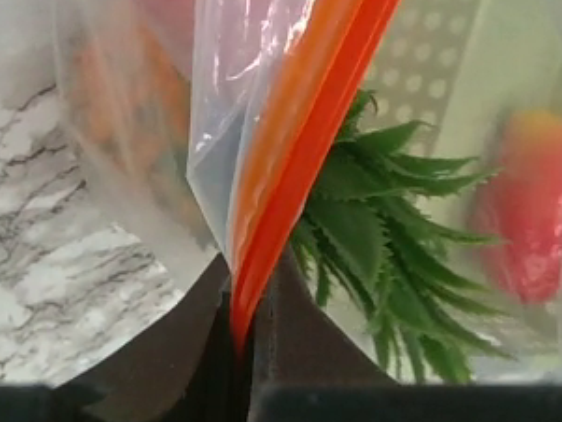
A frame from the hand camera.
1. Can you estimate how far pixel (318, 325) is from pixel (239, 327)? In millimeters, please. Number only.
11
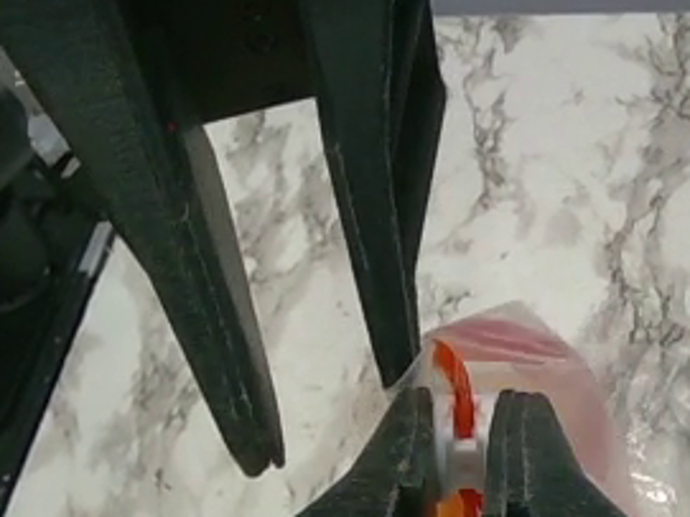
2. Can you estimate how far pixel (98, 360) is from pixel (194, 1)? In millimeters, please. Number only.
426
